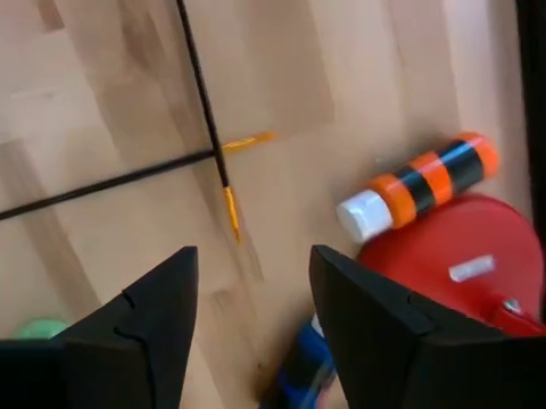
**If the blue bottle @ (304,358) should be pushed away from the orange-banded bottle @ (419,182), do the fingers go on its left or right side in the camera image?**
right

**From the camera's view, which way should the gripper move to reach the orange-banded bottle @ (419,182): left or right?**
right

